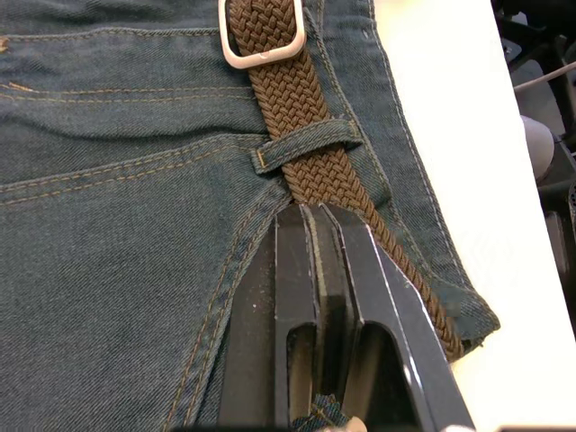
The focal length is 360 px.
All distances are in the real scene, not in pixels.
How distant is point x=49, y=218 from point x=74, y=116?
3.4cm.
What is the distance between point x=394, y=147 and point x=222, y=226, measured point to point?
6.6cm.
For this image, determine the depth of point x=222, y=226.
11.0cm.
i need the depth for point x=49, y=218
10.6cm.
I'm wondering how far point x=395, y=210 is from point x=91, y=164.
10.0cm.
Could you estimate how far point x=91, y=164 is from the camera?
11.3cm.
